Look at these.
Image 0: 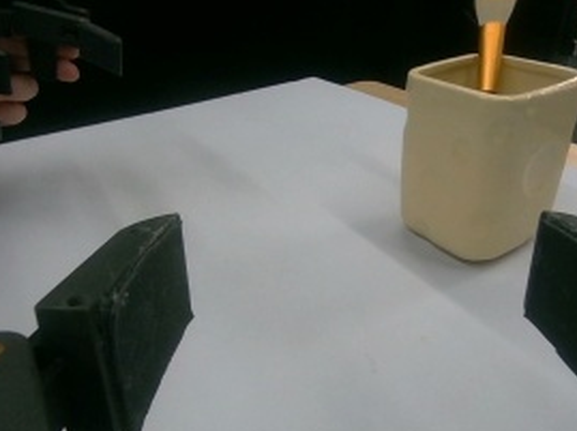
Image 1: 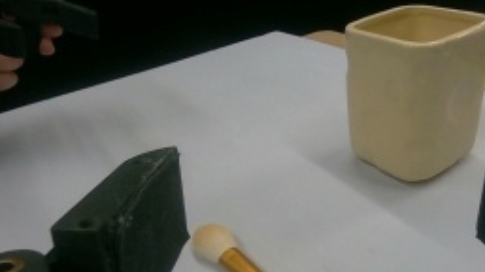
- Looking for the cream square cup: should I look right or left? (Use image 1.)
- Right
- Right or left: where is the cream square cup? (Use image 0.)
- Right
